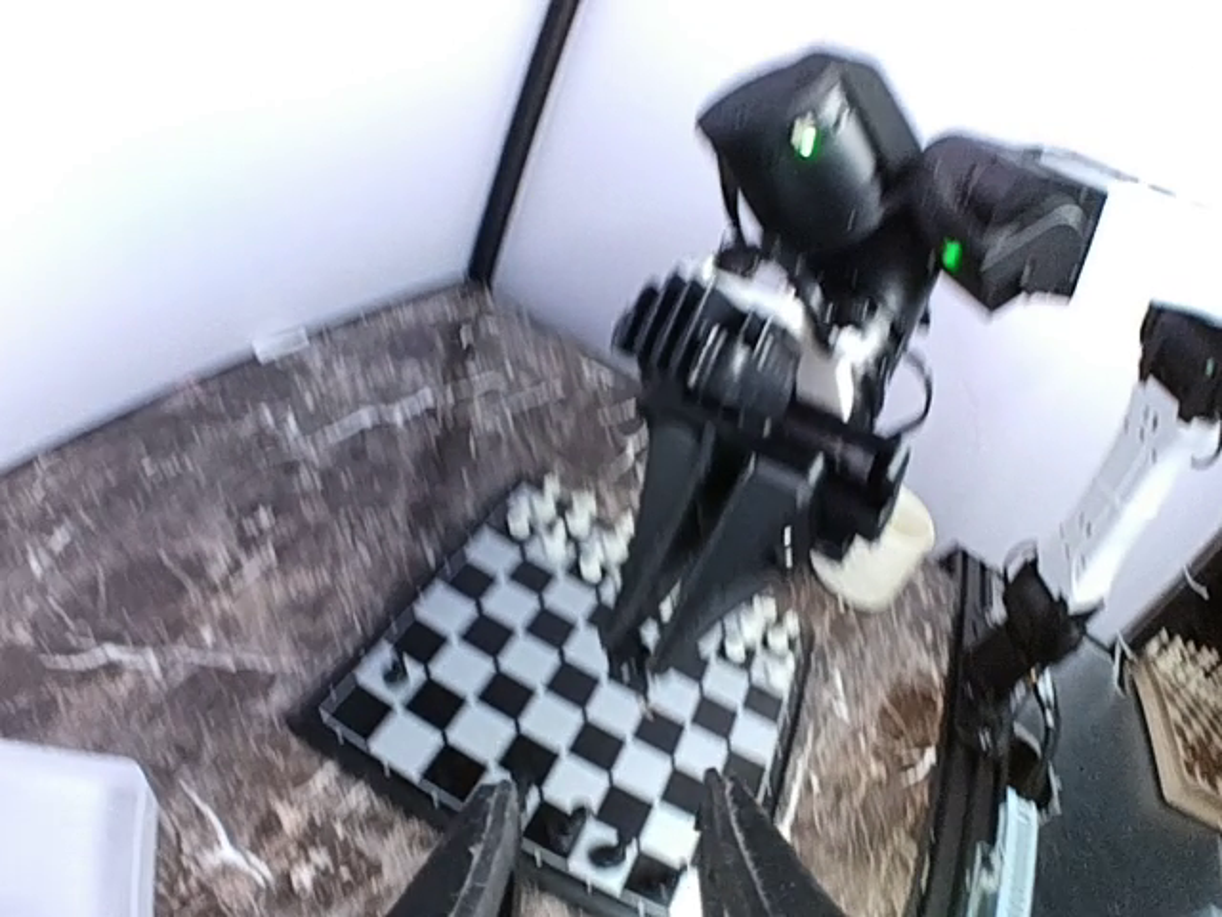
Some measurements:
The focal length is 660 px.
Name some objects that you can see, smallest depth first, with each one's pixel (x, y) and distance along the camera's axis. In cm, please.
1. black chess piece: [610, 854]; 31.5 cm
2. black and white chessboard: [497, 667]; 39.3 cm
3. white chess piece: [779, 671]; 46.2 cm
4. white chess piece: [776, 637]; 48.1 cm
5. white chess piece: [590, 558]; 49.0 cm
6. white chess piece: [554, 543]; 49.2 cm
7. white chess piece: [518, 520]; 49.8 cm
8. white chess piece: [579, 520]; 50.8 cm
9. white chess piece: [581, 501]; 51.2 cm
10. white chess piece: [543, 505]; 51.5 cm

